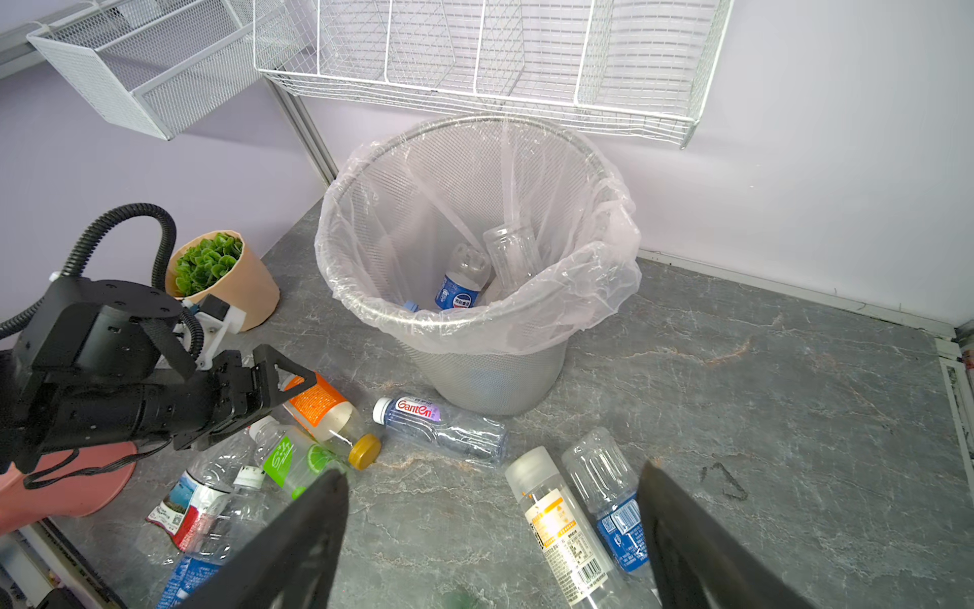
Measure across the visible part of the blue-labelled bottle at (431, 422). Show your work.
True size ≈ 18.3 cm
Edge pixels: (376, 403), (505, 448)
Apparent size = √((505 − 376)² + (448 − 403)²) = 137 px
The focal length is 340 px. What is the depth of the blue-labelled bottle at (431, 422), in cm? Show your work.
Depth = focal length × true size / apparent size = 340 × 18.3 / 137 = 45.4 cm
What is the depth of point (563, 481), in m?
0.383
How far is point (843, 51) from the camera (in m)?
0.343
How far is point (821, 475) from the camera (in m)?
0.396
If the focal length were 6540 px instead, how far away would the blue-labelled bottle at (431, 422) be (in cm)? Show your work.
Depth = focal length × true size / apparent size = 6540 × 18.3 / 137 = 873.6 cm
